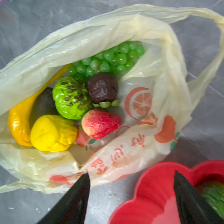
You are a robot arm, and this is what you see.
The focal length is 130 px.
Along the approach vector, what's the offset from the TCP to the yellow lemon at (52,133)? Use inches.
4.3 in
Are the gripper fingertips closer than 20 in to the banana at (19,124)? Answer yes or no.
Yes
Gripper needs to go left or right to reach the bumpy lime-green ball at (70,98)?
Left
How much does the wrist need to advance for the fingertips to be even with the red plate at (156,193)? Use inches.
2.3 in
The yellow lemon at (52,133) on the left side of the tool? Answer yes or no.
Yes
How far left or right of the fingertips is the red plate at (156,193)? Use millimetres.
43 mm right
